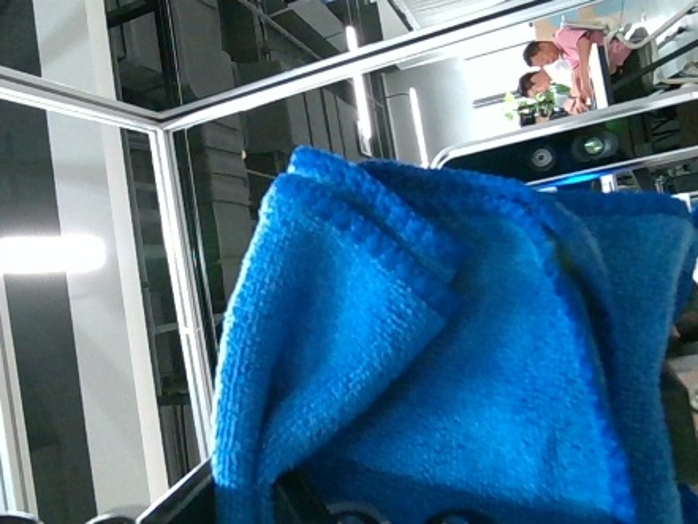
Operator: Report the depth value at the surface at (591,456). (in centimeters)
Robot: Maybe 12.4 centimeters.
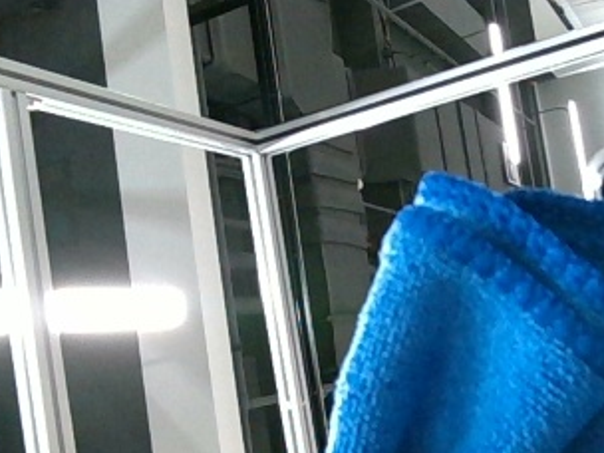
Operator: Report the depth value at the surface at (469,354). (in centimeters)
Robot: Maybe 12.5 centimeters.
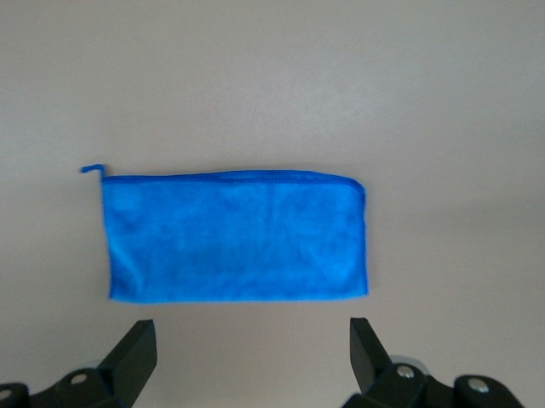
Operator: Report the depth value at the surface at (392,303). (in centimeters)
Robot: Maybe 39.5 centimeters.
